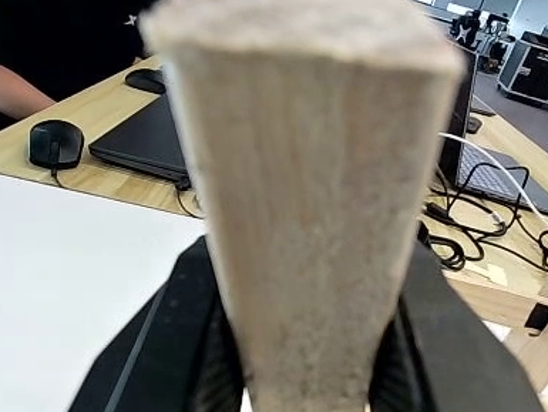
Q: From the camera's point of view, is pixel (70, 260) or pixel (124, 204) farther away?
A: pixel (124, 204)
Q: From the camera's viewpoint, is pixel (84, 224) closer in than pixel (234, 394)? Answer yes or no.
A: No.
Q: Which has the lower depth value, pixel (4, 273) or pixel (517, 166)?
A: pixel (4, 273)
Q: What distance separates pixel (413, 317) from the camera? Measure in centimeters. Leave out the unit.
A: 6.0
